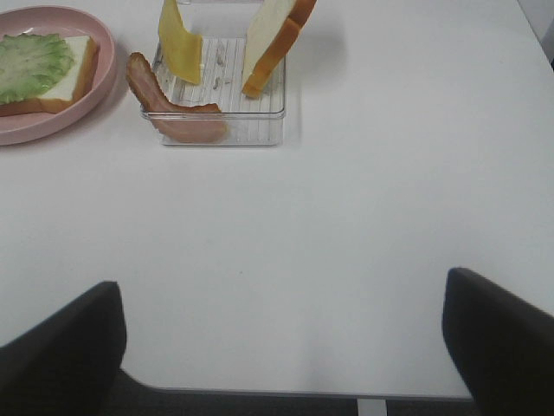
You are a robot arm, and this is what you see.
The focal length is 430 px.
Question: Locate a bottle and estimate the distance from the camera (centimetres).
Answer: Not in this picture

